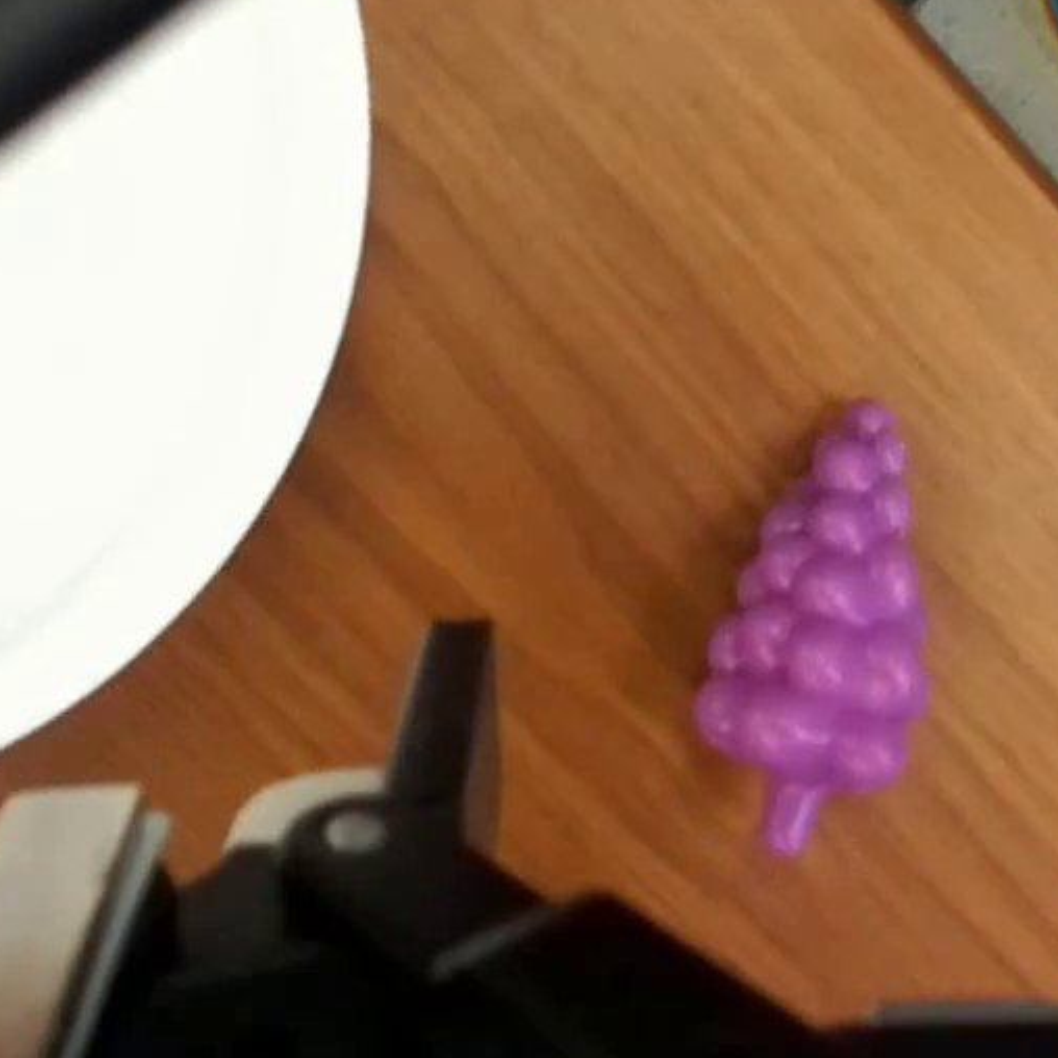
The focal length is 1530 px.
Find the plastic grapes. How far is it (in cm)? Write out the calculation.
Position in the image: (825, 638)
Endpoints: (762, 815), (907, 454)
Size in pixels = √((907 - 762)² + (815 - 454)²) = 389 px
Actual size ≈ 7.7 cm
Depth = focal length · actual size / size in pixels = 1530 · 7.7 / 389 = 30.3 cm
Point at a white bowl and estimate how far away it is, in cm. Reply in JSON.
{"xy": [28, 469], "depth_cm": 28.2}
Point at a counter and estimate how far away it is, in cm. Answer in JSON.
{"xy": [590, 221], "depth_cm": 30.1}
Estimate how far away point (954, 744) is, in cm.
30.9
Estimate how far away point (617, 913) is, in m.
0.096
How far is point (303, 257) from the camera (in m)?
0.231
